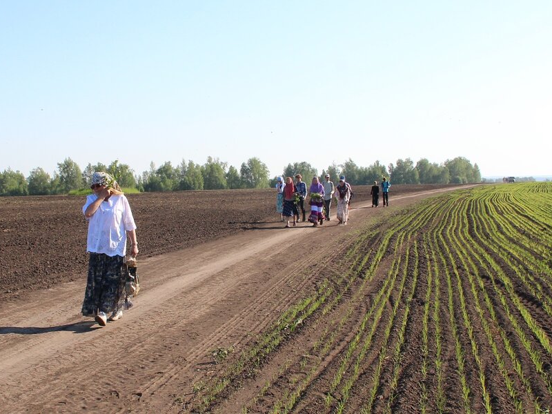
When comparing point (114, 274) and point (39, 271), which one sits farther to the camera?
point (39, 271)

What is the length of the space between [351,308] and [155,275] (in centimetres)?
404

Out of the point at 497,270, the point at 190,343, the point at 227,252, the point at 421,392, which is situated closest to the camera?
the point at 421,392

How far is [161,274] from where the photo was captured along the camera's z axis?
9760 mm

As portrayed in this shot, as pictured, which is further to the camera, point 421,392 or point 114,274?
point 114,274

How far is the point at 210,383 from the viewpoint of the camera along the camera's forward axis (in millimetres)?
4618

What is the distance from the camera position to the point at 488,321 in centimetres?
659

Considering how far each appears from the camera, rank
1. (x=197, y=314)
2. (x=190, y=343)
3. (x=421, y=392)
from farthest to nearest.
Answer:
(x=197, y=314)
(x=190, y=343)
(x=421, y=392)

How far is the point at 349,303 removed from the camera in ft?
24.4

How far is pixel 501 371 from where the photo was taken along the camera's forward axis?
5.02 m

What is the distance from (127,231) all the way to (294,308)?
2438 mm

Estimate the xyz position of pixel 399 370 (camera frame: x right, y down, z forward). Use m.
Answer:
(1.11, 1.49, 4.98)

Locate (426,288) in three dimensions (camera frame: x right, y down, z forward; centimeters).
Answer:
(228, 124, 840)

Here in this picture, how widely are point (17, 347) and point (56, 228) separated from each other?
14.1m

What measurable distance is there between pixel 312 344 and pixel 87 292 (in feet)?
9.30

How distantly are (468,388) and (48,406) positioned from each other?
3479mm

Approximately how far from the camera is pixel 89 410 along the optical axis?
408 centimetres

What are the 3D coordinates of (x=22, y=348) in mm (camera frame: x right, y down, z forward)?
(-2689, 1509, 5411)

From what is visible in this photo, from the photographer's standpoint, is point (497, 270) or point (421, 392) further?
point (497, 270)

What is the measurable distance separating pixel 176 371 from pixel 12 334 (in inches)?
94.5

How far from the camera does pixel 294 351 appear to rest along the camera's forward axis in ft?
17.9

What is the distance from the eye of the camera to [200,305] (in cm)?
734

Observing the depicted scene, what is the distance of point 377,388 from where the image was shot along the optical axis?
462 centimetres
